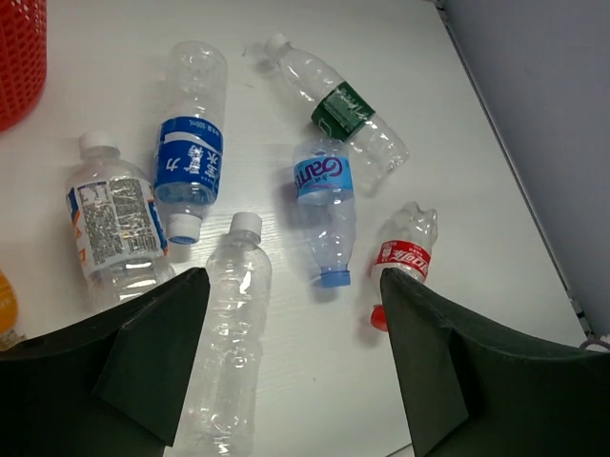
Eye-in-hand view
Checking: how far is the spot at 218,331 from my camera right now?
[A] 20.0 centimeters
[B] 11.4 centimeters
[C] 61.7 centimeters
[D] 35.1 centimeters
D
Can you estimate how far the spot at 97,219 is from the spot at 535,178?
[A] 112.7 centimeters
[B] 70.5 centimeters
B
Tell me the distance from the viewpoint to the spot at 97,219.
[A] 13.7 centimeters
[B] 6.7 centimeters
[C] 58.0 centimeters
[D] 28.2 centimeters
D
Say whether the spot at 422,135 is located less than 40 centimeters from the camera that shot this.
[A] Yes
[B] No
B
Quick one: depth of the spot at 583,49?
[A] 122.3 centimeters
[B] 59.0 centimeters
B
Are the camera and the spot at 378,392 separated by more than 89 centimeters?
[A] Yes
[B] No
B
